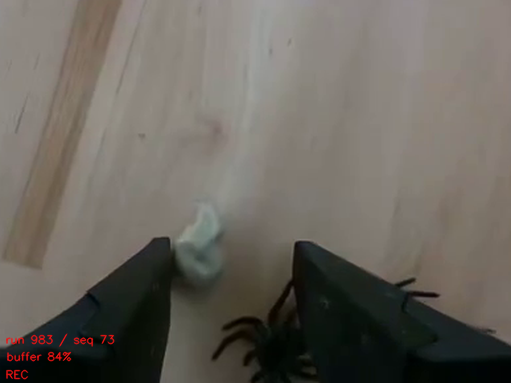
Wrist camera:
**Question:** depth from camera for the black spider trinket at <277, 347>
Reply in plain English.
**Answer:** About 112 millimeters.

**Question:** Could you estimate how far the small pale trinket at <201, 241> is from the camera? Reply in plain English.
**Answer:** I'd estimate 112 millimeters.

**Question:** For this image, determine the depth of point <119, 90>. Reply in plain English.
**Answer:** About 113 millimeters.

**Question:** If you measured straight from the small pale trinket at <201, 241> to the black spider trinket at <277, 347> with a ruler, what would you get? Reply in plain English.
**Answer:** 34 millimeters or so.

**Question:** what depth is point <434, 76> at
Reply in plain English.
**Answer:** Approximately 133 millimeters.

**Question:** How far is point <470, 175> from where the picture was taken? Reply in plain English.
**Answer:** About 131 millimeters.

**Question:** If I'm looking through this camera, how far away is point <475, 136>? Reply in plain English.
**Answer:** 133 millimeters, roughly.

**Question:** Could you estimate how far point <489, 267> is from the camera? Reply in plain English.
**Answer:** The camera is 129 millimeters from point <489, 267>.

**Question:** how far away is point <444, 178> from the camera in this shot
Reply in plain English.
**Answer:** Approximately 129 millimeters.

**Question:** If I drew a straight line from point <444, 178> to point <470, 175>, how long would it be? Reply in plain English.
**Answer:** Around 8 millimeters, point to point.

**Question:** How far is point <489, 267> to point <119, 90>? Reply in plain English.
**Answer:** roughly 114 millimeters

